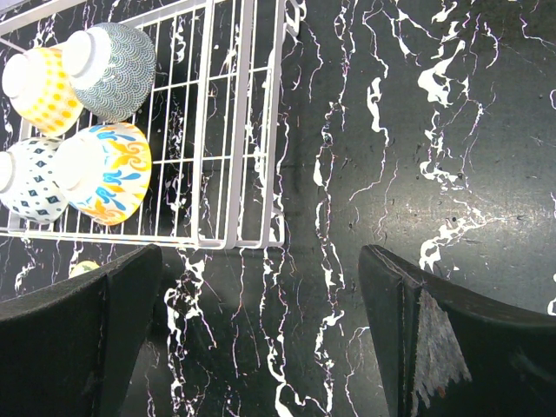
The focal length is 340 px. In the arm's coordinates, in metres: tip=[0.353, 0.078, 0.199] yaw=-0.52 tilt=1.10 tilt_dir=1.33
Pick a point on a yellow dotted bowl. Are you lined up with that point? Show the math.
Yellow dotted bowl: at (36, 82)
Spot straight below the gripper: (359, 256)
Offset right in the image: about -0.354 m
Offset up in the image: about 0.208 m
Image right, in the arm's axes = (cos(yaw), sin(yaw)) = (cos(-0.52), sin(-0.52)) = (0.868, -0.497)
Image up, in the arm's axes = (-sin(yaw), cos(yaw)) = (0.497, 0.868)
Move = offset right * image right + offset up * image up = -0.354 * (0.868, -0.497) + 0.208 * (0.497, 0.868) = (-0.204, 0.356) m
New position = tip + move = (0.353, 0.078) + (-0.204, 0.356) = (0.149, 0.434) m
Length of the move = sqrt((-0.204)^2 + 0.356^2) = 0.410 m
Lined up (within 0.02 m)? 0.410 >= 0.02, so no
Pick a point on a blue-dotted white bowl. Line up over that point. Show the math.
Blue-dotted white bowl: at (109, 60)
Spot straight below the gripper: (359, 256)
Offset right in the image: about -0.230 m
Offset up in the image: about 0.204 m
Image right, in the arm's axes = (cos(yaw), sin(yaw)) = (cos(-0.52), sin(-0.52)) = (0.868, -0.497)
Image up, in the arm's axes = (-sin(yaw), cos(yaw)) = (0.497, 0.868)
Move = offset right * image right + offset up * image up = -0.230 * (0.868, -0.497) + 0.204 * (0.497, 0.868) = (-0.098, 0.291) m
New position = tip + move = (0.353, 0.078) + (-0.098, 0.291) = (0.255, 0.369) m
Length of the move = sqrt((-0.098)^2 + 0.291^2) = 0.307 m
Lined up to begin with (within 0.02 m)? 0.307 >= 0.02, so no
